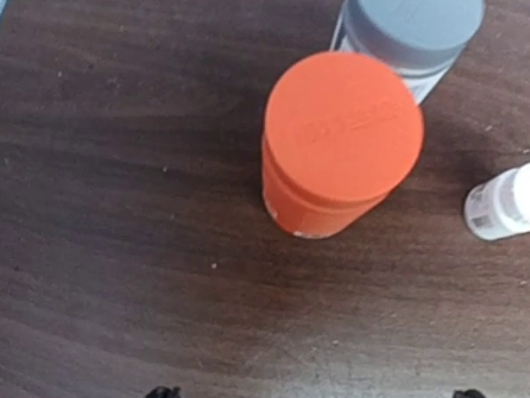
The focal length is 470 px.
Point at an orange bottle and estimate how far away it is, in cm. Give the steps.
Position in the image: (345, 123)
Edge pixels: (262, 145), (421, 145)
Apparent size = 421 - 262 = 159 px
True size ~ 5.1 cm
Depth = focal length * true size / apparent size = 470 * 5.1 / 159 = 15.1 cm
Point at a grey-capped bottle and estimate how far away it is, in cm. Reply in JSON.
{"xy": [413, 11], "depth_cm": 16.1}
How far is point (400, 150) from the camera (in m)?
0.148
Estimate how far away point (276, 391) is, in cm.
22.4
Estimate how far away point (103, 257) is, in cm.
23.2
